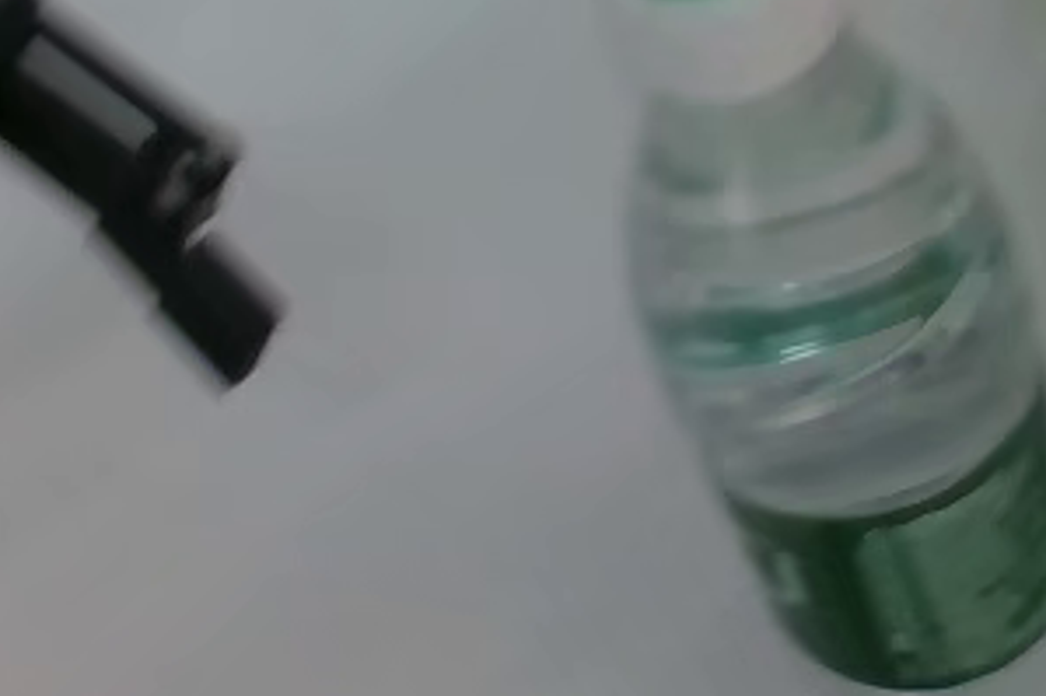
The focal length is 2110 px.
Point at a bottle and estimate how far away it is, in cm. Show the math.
Location: (848, 368)
Edge pixels: (657, 365), (1002, 212)
Apparent size = √((1002 - 657)² + (365 - 212)²) = 377 px
Actual size ≈ 5.7 cm
Distance from the camera = focal length · actual size / apparent size = 2110 · 5.7 / 377 = 31.9 cm
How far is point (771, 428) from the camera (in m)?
0.32
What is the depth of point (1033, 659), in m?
0.39
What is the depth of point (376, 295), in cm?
49.4
